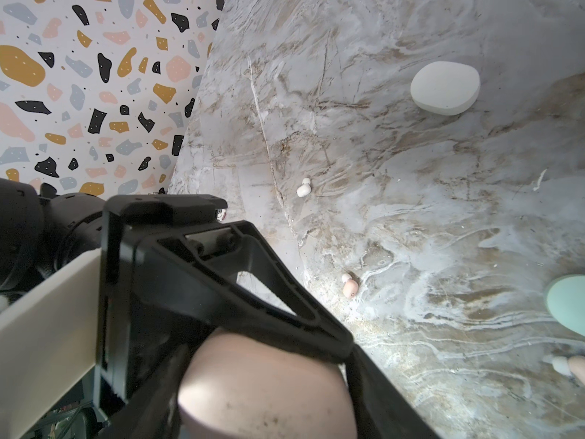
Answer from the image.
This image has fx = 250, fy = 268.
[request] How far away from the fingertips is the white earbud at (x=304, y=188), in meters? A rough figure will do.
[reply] ~0.28 m
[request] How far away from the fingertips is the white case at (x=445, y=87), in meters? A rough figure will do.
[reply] ~0.29 m
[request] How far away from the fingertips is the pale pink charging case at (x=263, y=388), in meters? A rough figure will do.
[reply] ~0.02 m
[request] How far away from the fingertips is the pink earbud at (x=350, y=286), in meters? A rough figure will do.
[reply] ~0.23 m
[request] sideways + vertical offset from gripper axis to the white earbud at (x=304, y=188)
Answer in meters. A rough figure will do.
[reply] 0.06 m right, then 0.04 m down
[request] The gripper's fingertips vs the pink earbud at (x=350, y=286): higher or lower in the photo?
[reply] lower
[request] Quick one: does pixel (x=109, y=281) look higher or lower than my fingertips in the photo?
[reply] higher
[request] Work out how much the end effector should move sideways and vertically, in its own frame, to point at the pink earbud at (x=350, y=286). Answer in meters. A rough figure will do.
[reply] 0.10 m right, then 0.12 m down
